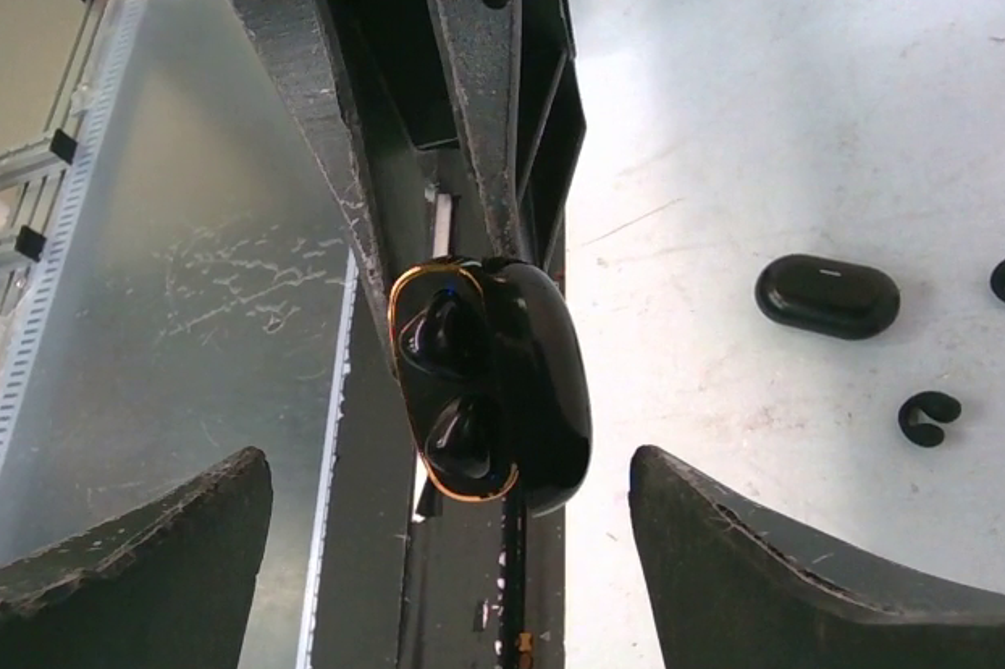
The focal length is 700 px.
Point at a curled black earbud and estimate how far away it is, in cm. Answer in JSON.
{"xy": [931, 403], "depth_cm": 32.3}
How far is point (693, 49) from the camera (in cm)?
46.4
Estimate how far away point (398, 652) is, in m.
0.389
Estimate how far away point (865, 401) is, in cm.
34.3
